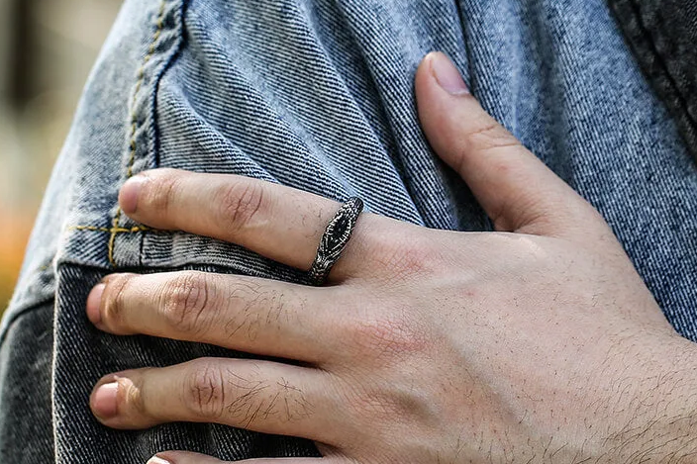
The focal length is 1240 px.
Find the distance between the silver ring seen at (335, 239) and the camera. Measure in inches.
Around 12.4 inches
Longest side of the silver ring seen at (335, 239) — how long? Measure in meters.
Around 0.025 meters
